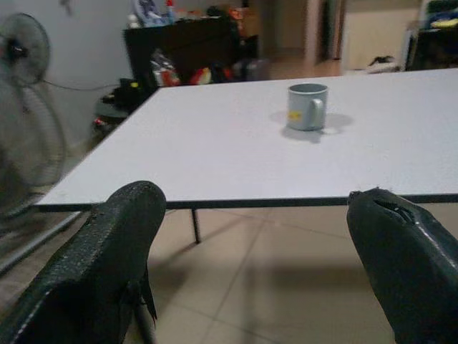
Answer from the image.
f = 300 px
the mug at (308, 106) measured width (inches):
2.6
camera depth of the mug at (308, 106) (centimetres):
49.9
